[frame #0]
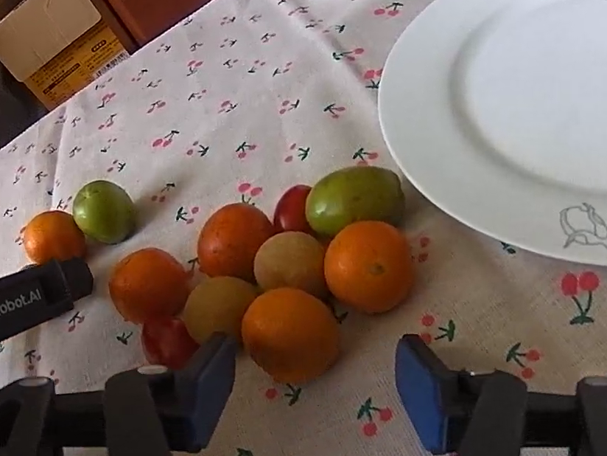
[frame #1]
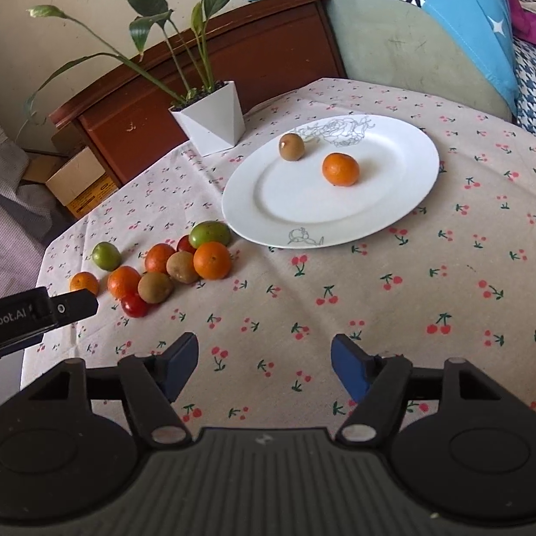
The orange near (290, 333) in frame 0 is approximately 3.2 cm in width.
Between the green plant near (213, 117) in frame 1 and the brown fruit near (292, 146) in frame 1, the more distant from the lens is the green plant.
